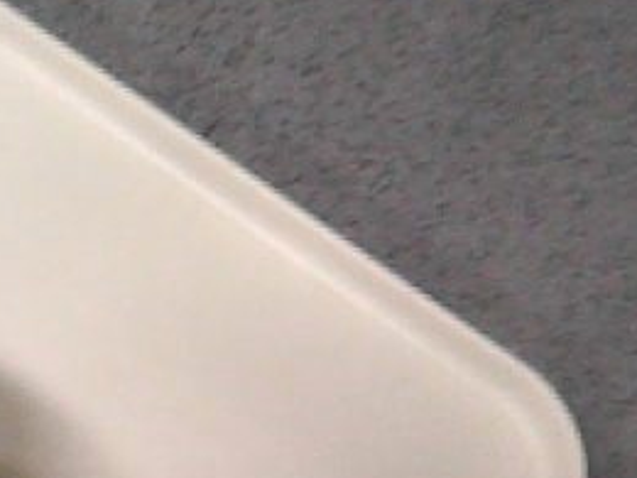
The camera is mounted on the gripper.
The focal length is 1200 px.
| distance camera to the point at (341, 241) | 34.7 centimetres |
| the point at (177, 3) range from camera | 37.7 centimetres |
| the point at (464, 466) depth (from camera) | 32.7 centimetres |
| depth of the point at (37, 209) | 34.1 centimetres |
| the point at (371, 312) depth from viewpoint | 34.0 centimetres |
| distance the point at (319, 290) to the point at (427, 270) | 3.3 centimetres |
